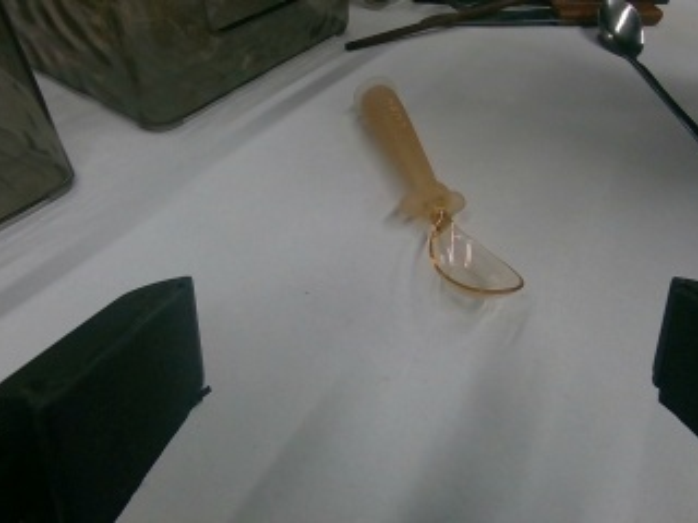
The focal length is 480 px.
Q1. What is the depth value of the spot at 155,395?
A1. 74 mm

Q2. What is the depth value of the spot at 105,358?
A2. 63 mm

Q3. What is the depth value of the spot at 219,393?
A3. 137 mm

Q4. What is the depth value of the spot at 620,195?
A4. 212 mm

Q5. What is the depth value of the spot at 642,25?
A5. 317 mm

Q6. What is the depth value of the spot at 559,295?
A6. 170 mm

